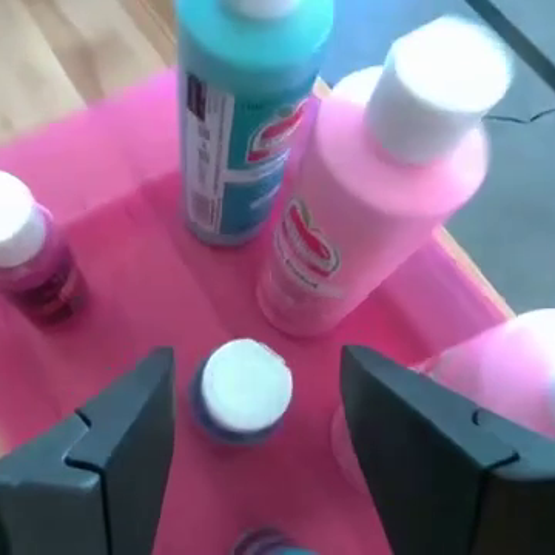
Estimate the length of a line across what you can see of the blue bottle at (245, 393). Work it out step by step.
True size: about 2.8 cm
Endpoints: (199, 367), (282, 415)
Size in the image = sqrt((282 - 199)^2 + (415 - 367)^2) = 96 px
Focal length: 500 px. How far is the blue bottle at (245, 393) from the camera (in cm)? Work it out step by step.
Distance = focal length * true size / size in the image = 500 * 2.8 / 96 = 14.6 cm
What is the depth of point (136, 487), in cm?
7.0
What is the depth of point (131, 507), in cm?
6.8
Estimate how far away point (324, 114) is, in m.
0.140
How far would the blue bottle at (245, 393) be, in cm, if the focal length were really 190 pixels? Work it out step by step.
Distance = focal length * true size / size in the image = 190 * 2.8 / 96 = 5.5 cm
